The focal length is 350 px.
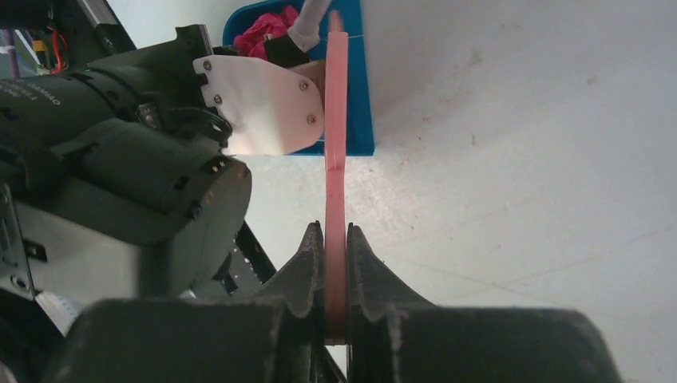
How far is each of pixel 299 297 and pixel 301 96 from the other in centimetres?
13.9

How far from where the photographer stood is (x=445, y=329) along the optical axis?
33 mm

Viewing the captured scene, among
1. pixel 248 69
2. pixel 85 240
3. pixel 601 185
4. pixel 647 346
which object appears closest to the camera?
pixel 85 240

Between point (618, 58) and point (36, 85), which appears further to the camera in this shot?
point (618, 58)

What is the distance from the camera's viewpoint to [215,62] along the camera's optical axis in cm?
19.3

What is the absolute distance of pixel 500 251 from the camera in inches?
10.79

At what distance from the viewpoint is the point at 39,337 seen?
846mm

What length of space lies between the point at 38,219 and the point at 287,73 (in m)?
0.126

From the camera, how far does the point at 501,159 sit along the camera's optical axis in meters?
0.248

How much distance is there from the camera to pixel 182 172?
11.8cm

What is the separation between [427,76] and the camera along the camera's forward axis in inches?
9.68

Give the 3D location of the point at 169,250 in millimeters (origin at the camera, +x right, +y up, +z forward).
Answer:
(-52, -18, 104)

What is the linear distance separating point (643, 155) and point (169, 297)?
27.2cm

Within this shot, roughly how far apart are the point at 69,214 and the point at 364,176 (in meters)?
0.220

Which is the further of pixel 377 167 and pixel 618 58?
pixel 377 167

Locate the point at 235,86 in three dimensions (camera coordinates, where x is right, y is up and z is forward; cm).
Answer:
(-6.0, 5.9, 19.2)

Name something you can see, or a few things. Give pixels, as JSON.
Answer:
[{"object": "pink brush", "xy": [335, 159]}]

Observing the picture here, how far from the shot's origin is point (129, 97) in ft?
0.556
